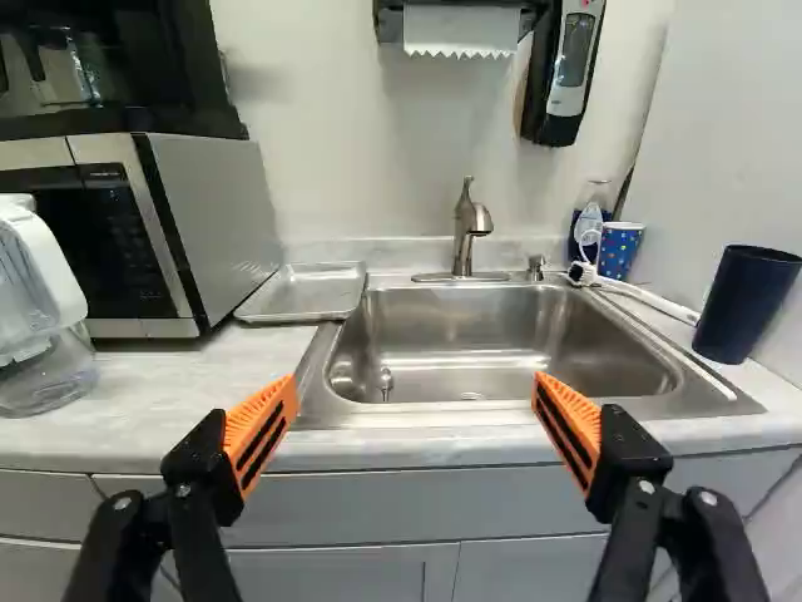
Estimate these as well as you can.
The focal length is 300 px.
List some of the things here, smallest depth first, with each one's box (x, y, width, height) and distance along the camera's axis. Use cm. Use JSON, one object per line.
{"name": "dark blue cup", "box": [692, 245, 110, 119], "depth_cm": 40.2}
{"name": "stainless steel microwave", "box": [0, 133, 282, 206], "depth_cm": 40.7}
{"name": "metal faucet", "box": [451, 176, 43, 101], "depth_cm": 55.0}
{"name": "paper towel dispenser", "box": [373, 0, 232, 147], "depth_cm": 58.3}
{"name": "blue polka dot cup", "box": [596, 222, 49, 59], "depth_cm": 69.1}
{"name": "metal tray", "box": [234, 262, 132, 62], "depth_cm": 70.9}
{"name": "white dish brush", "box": [564, 261, 136, 66], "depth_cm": 72.6}
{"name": "clear plastic bottle", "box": [568, 179, 45, 83], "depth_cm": 77.1}
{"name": "stainless steel sink", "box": [298, 277, 465, 151], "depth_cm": 80.0}

